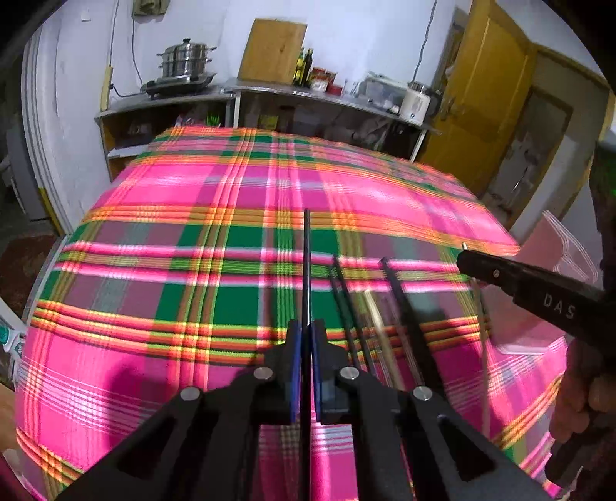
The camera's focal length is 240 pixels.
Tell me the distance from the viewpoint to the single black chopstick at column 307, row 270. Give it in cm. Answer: 15.1 cm
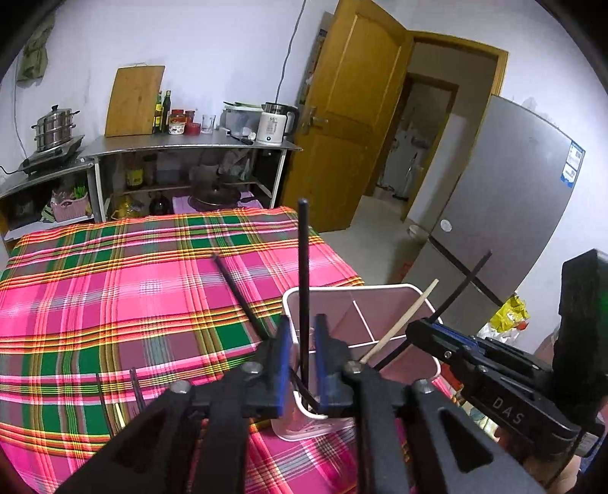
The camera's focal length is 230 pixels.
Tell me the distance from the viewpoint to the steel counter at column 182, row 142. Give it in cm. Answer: 91.2 cm
